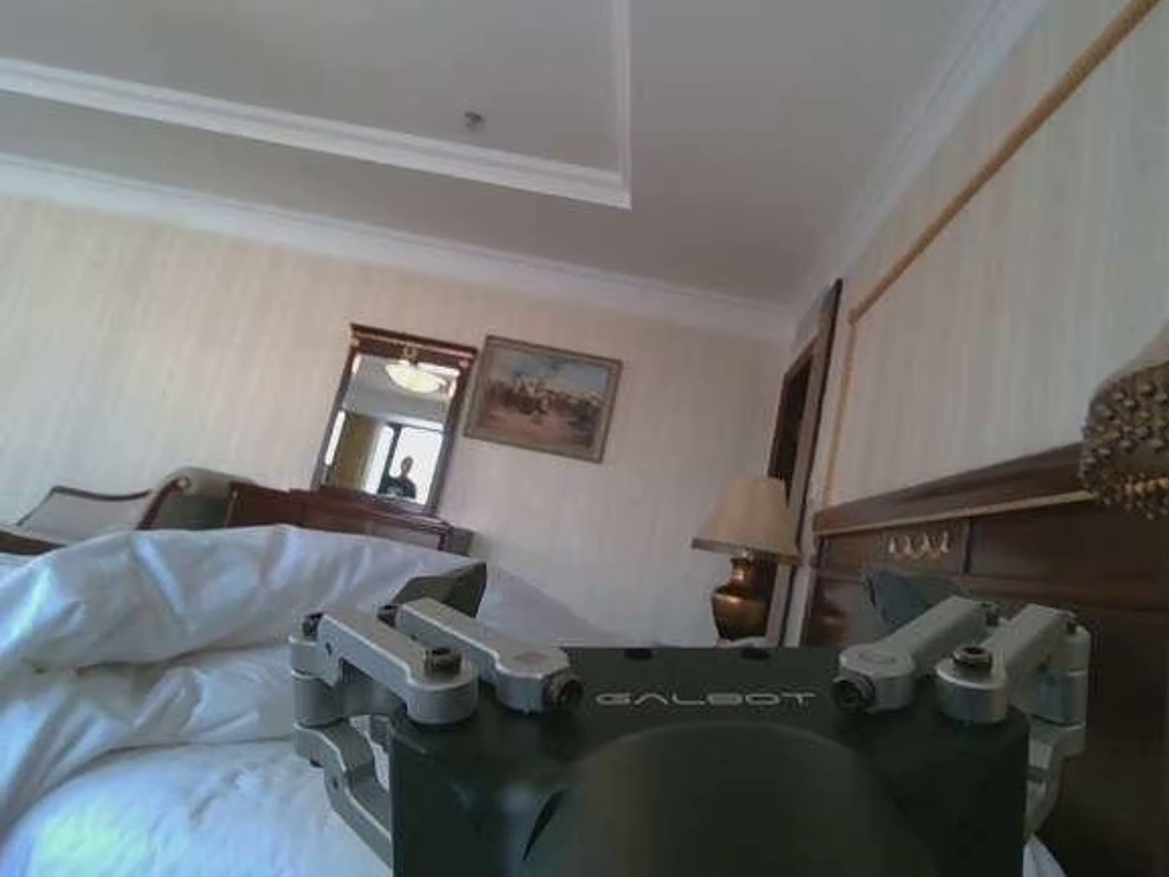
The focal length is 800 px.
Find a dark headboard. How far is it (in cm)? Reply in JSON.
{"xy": [1009, 531], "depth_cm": 132.8}
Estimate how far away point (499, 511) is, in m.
4.39
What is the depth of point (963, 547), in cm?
147.7
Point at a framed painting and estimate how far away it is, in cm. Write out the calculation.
Location: (541, 400)
Edges: (475, 385), (610, 412)
Size in the image = √((610 - 475)² + (412 - 385)²) = 138 px
Physical size ≈ 78.4 cm
Depth = focal length · physical size / size in the image = 800 · 78.4 / 138 = 454.5 cm
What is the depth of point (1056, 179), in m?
1.52
